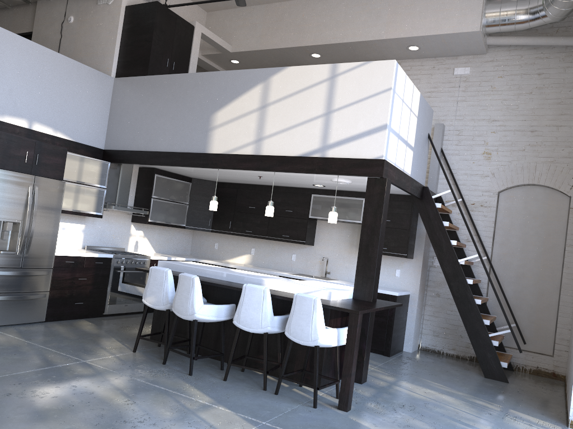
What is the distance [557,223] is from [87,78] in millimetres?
6958

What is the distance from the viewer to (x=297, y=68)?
595 centimetres

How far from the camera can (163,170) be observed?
319 inches

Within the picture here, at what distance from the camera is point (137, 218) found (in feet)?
26.3

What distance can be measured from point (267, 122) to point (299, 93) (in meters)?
0.53

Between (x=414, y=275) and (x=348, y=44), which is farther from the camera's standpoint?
(x=348, y=44)

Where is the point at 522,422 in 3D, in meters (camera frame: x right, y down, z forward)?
(2.21, 1.87, 4.63)

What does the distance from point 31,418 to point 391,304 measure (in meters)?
3.42

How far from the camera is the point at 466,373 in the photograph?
6357 millimetres

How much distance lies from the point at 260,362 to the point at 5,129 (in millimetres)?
4217

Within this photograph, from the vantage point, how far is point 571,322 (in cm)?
670

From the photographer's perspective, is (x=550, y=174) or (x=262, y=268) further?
(x=262, y=268)

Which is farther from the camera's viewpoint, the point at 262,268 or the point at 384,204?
the point at 262,268

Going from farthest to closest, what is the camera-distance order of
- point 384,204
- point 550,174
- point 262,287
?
point 550,174
point 384,204
point 262,287

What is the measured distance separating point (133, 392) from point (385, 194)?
10.2 ft

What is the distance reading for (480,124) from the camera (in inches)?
296

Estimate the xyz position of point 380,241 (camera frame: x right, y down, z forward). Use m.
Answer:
(1.00, 0.20, 5.29)

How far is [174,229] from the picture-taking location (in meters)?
9.00

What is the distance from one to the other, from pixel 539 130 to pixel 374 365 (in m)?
4.10

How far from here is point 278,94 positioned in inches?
238

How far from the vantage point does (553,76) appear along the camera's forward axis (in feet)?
23.3

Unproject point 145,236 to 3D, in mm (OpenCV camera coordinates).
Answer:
(-2378, 234, 8385)

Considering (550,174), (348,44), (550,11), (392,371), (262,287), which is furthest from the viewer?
(348,44)
